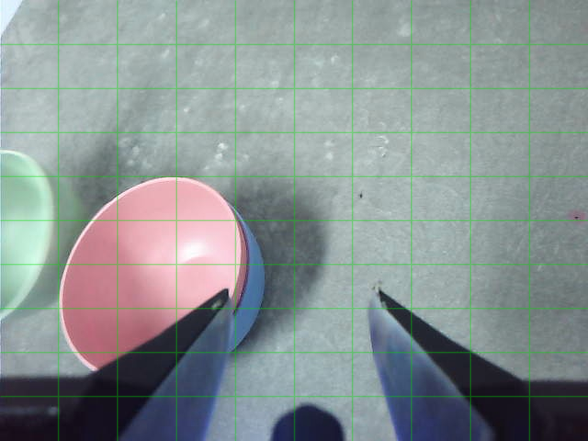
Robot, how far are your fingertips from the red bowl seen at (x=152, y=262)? around 27.5 centimetres
